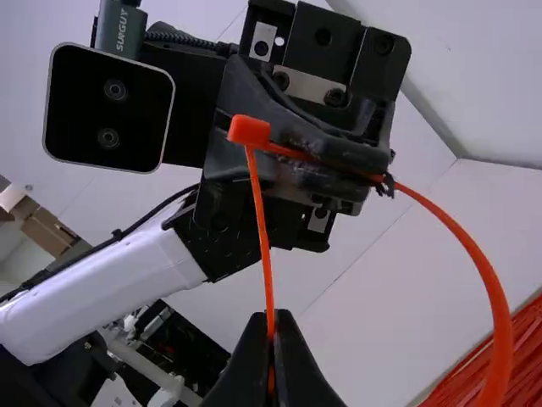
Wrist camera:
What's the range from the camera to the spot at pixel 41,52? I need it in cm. 68.5 centimeters
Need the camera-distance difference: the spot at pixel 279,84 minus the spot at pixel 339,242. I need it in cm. -72.2 centimeters
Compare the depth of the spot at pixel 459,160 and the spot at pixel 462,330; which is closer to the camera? the spot at pixel 462,330
